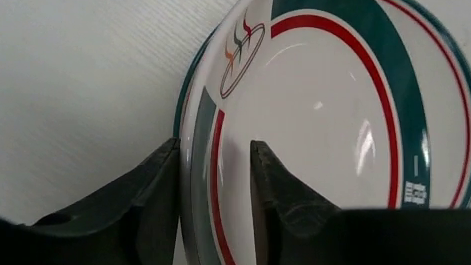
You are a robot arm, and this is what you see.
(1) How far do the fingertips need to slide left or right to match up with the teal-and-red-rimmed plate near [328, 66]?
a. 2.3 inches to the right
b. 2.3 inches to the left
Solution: a
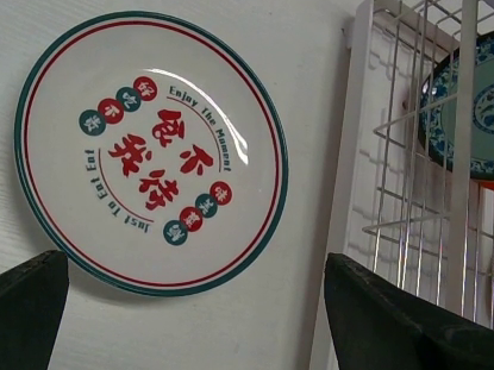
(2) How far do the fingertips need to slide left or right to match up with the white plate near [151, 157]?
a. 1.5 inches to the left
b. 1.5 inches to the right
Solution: a
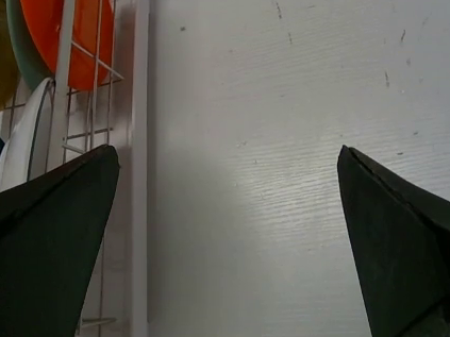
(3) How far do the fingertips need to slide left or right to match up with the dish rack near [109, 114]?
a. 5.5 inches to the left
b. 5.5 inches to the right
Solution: a
